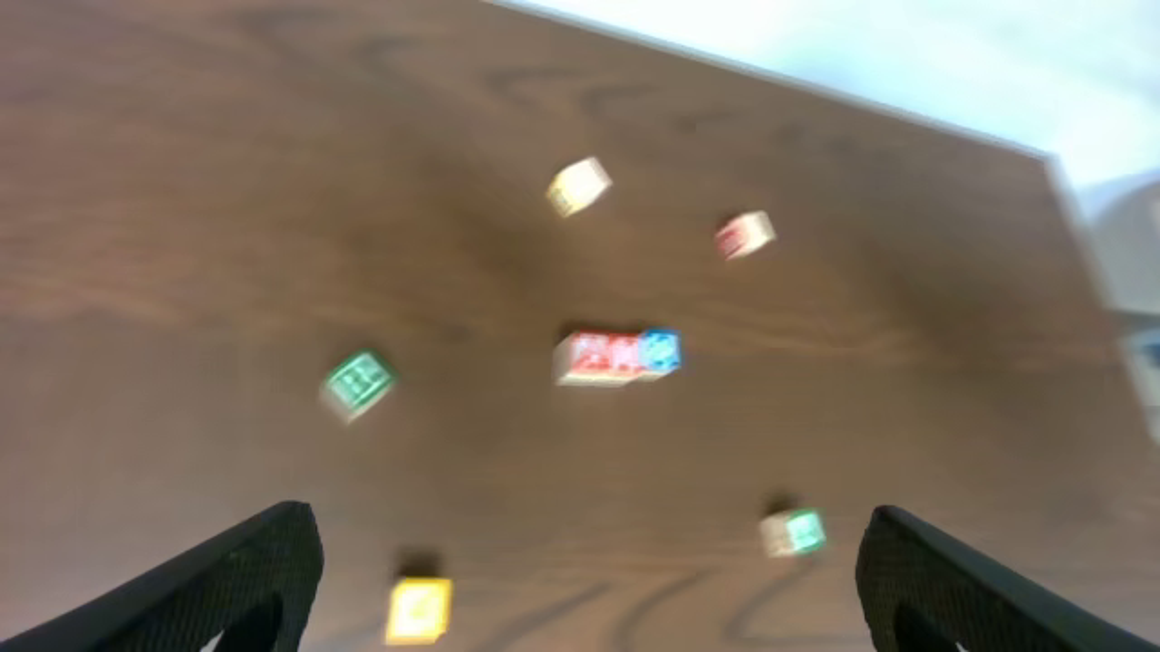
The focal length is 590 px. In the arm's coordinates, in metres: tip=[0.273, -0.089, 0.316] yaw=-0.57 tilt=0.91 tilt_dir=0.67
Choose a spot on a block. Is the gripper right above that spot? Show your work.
Block: pixel (421, 594)
Where the gripper would land: (379, 556)
Gap right in the picture: about 0.025 m
Gap up in the picture: about -0.022 m
Picture right, in the arm's axes = (cos(yaw), sin(yaw)) = (cos(-0.57), sin(-0.57)) = (0.842, -0.540)
Picture up, in the arm's axes = (-sin(yaw), cos(yaw)) = (0.540, 0.842)
Move = gap right * picture right + gap up * picture up = 0.025 * (0.842, -0.540) + (-0.022) * (0.540, 0.842) = (0.009, -0.032) m
New position = tip + move = (0.273, -0.089) + (0.009, -0.032) = (0.282, -0.121) m
Length of the move = sqrt(0.009^2 + (-0.032)^2) = 0.033 m
Lined up (within 0.02 m)? 0.033 >= 0.02, so no
